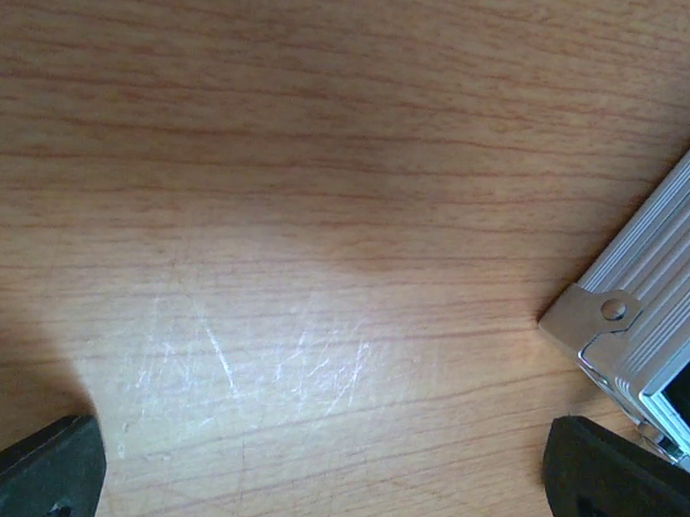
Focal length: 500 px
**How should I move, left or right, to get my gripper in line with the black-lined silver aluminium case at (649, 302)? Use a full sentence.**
For alignment with the black-lined silver aluminium case at (649, 302), the direction of travel is right.

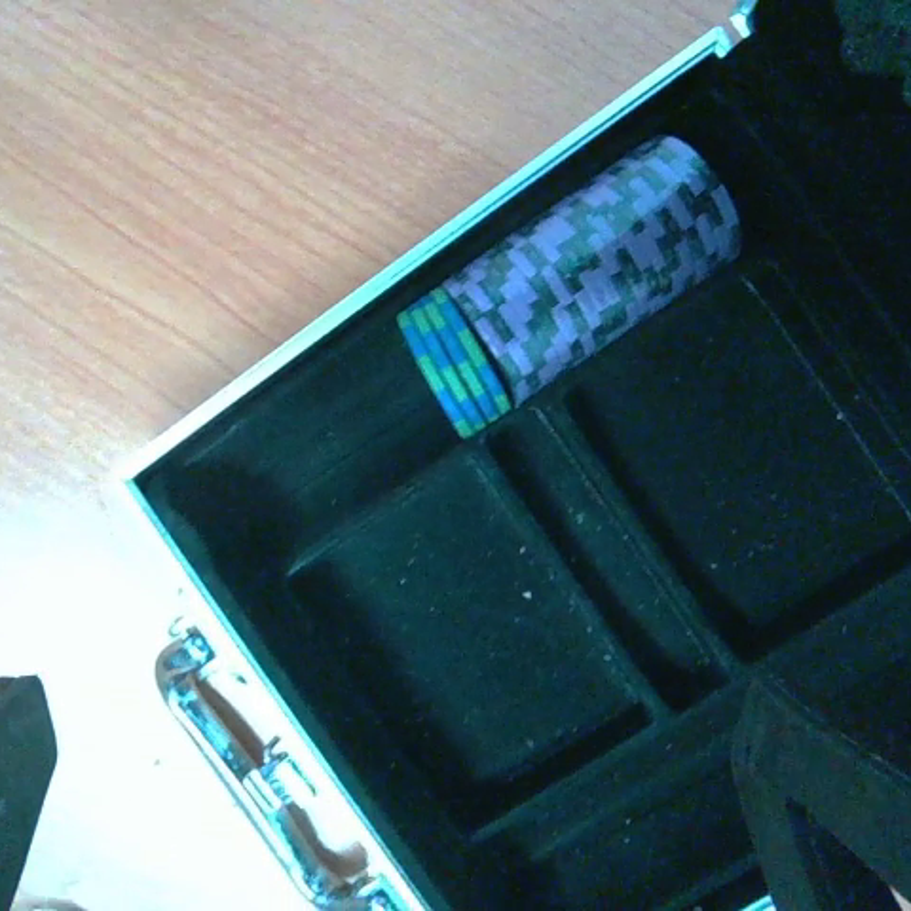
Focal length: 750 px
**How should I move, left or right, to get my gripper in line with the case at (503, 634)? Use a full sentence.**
For alignment with the case at (503, 634), the direction of travel is right.

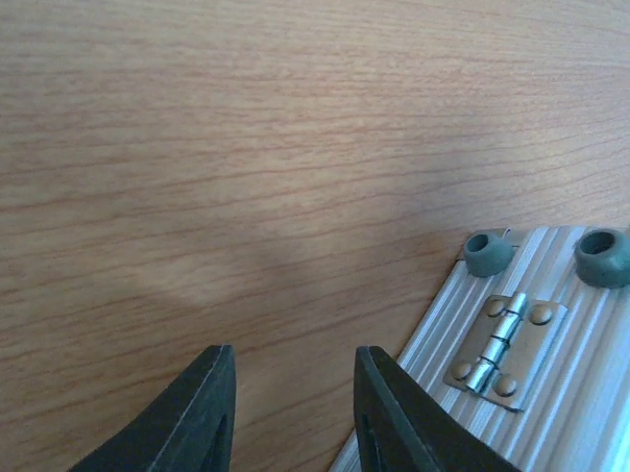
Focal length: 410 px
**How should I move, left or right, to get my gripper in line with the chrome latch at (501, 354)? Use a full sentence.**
For alignment with the chrome latch at (501, 354), the direction of travel is right.

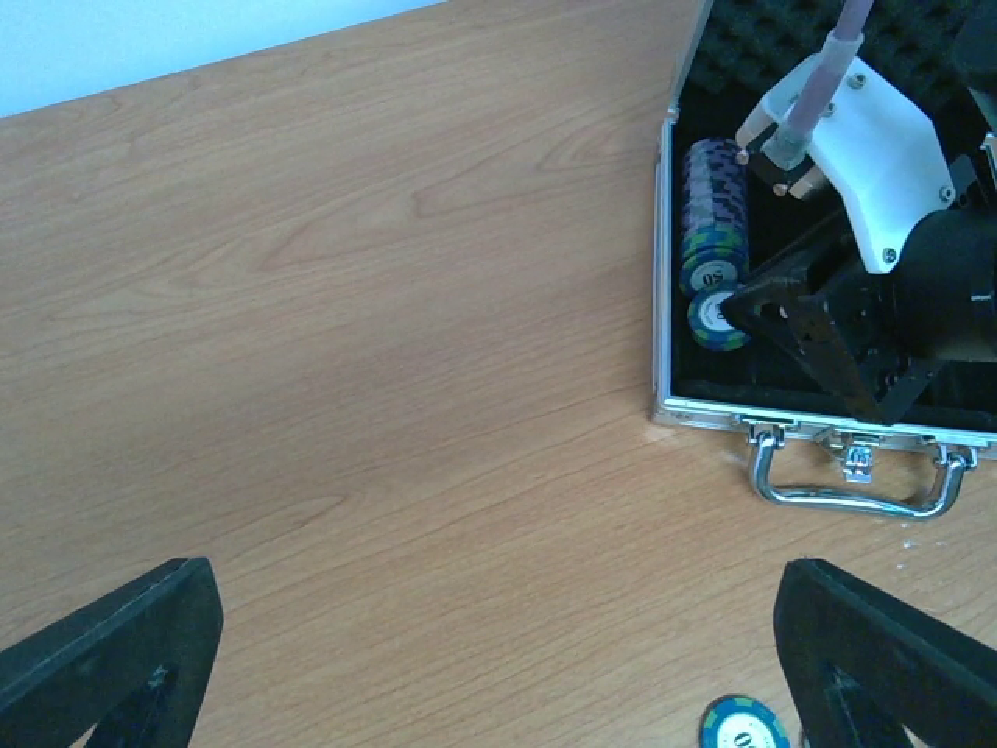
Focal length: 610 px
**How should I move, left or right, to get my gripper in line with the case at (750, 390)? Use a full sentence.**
For alignment with the case at (750, 390), the direction of travel is right.

